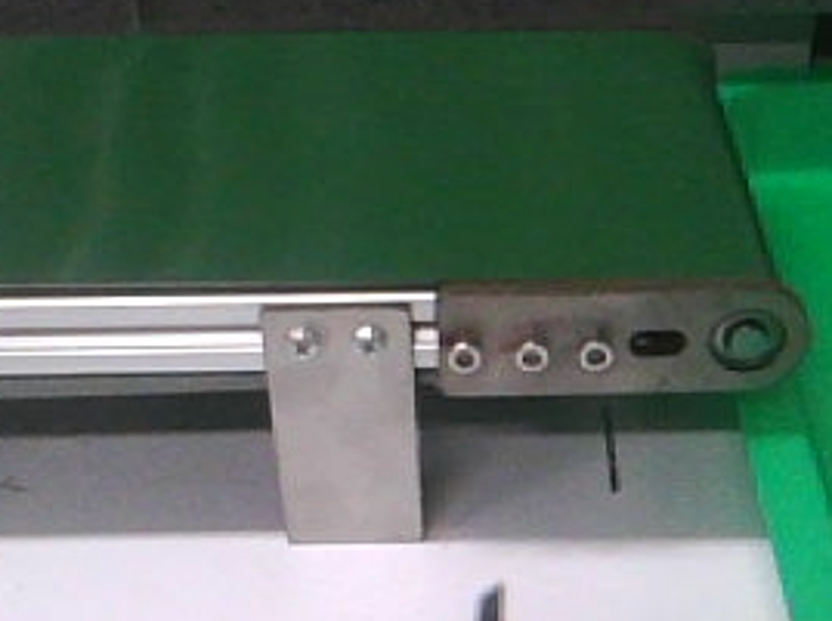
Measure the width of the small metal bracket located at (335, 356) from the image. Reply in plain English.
The breadth of the small metal bracket located at (335, 356) is about 0.033 m.
